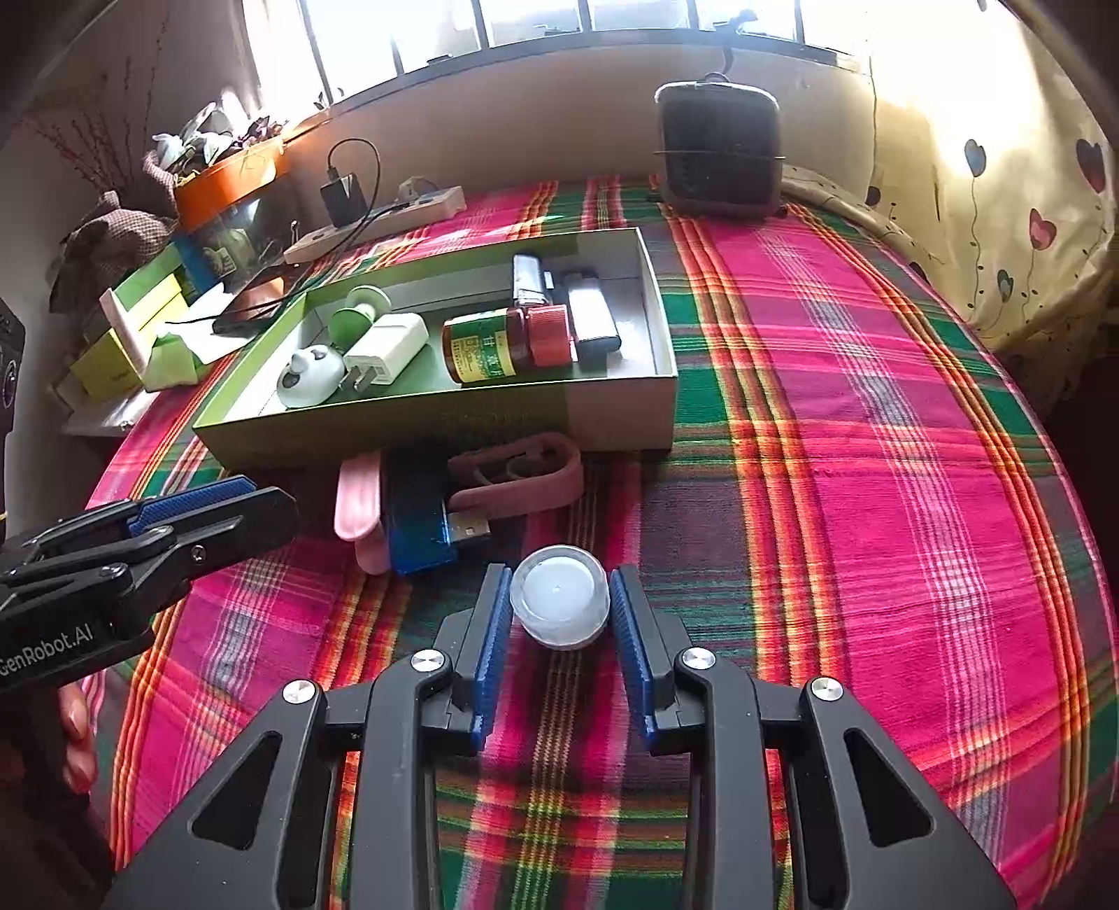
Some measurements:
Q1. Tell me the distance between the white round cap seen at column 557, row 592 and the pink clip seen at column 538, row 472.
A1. 4.8 cm

